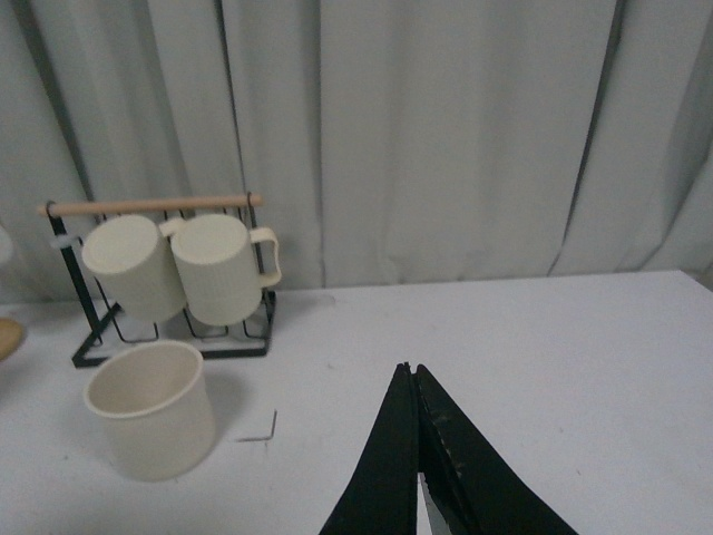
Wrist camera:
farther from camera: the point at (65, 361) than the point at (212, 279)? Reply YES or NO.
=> YES
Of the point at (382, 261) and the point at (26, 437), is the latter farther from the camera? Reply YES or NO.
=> NO
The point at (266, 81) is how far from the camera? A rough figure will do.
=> 48 centimetres
